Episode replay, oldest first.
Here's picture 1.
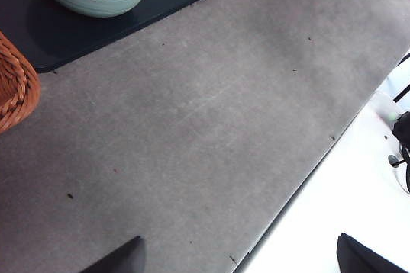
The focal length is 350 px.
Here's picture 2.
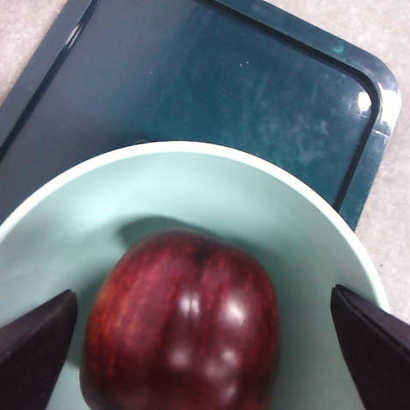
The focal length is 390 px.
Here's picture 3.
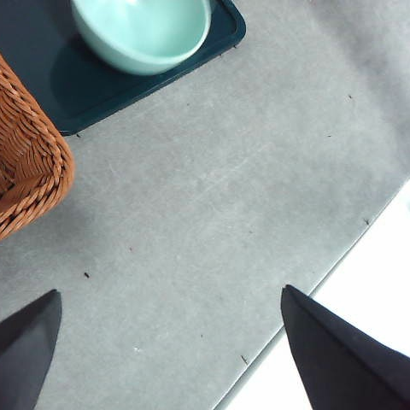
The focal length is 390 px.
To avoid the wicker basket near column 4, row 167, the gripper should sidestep right.
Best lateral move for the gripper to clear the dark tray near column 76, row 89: right.
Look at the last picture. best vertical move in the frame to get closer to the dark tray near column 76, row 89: up
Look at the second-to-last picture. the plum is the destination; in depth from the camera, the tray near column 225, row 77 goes closer
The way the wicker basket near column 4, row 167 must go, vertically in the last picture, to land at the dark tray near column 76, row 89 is up.
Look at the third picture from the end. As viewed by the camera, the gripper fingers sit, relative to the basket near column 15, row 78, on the right.
